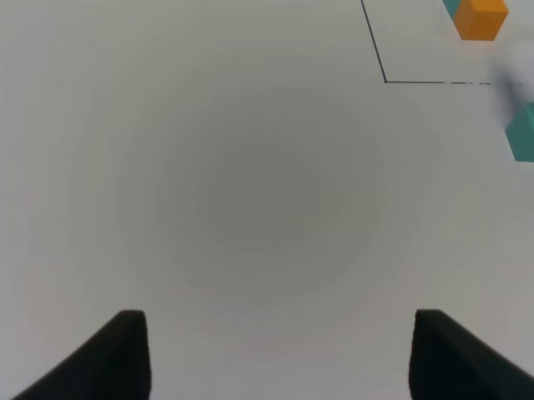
Q1. What direction, left or right, puts the gripper in line with the teal cube near (520, 131)?
A1. right

Q2. gripper pushed 59 centimeters where it points... still short of the teal cube near (520, 131)?
A2. nope

